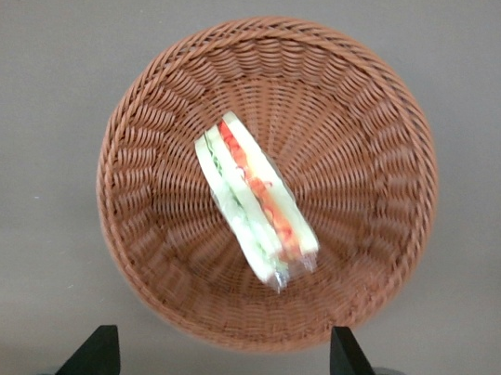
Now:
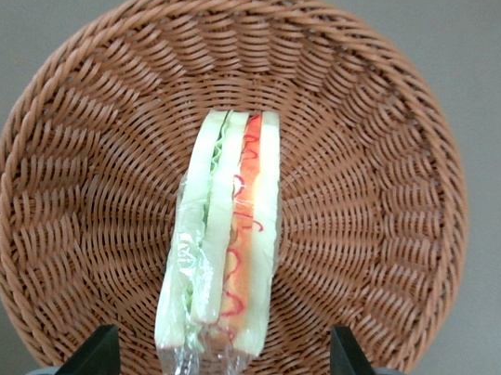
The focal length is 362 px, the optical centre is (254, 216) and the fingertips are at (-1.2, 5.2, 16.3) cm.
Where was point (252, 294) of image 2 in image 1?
[290, 220]
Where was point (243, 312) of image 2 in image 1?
[293, 232]
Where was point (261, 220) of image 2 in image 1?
[268, 179]
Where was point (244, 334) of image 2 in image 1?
[303, 241]
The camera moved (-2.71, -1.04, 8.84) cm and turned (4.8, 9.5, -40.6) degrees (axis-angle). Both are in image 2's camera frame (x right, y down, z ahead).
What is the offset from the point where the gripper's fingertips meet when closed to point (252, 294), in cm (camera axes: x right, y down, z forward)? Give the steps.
Match in image 1: (290, 220)
Lens distortion: small
Corrected for the turn = (290, 220) rotated by (-4.8, -9.5, 40.6) degrees = (213, 250)
Parallax in y = 250 − 294 = -44 px
Pixels from centre = 250 − 216 = 34 px
Depth = (focal length × move down − pixels from centre × move ahead) ÷ parallax = (362 × (-1.04) − 34 × 8.84) ÷ (-44) = (-376.48 − 300.56) ÷ (-44) = -677.04 ÷ (-44) = 15.4 cm
Right of the camera = (x − centre x) × depth ÷ focal length = (252 − 254) × 15.4 ÷ 362 = -0.1 cm
Down from the camera = (y − centre y) × depth ÷ focal length = (294 − 216) × 15.4 ÷ 362 = 3.3 cm
Offset = (right, down, depth) − fingertips = (-0.1, 3.3, 15.4) − (-1.2, 5.2, 16.3) = (1.1, -1.9, -0.9) cm
Between the fingers? no
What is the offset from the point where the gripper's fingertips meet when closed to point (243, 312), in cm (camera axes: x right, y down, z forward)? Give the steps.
Match in image 1: (293, 232)
Lens distortion: small
Corrected for the turn = (293, 232) rotated by (-4.8, -9.5, 40.6) degrees = (207, 261)
Parallax in y = 261 − 312 = -51 px
Pixels from centre = 261 − 216 = 45 px
Depth = (focal length × move down − pixels from centre × move ahead) ÷ parallax = (362 × (-1.04) − 45 × 8.84) ÷ (-51) = (-376.48 − 397.8) ÷ (-51) = -774.28 ÷ (-51) = 15.2 cm
Right of the camera = (x − centre x) × depth ÷ focal length = (243 − 254) × 15.2 ÷ 362 = -0.5 cm
Down from the camera = (y − centre y) × depth ÷ focal length = (312 − 216) × 15.2 ÷ 362 = 4.0 cm
Offset = (right, down, depth) − fingertips = (-0.5, 4.0, 15.2) − (-1.2, 5.2, 16.3) = (0.7, -1.2, -1.1) cm
Between the fingers? maybe
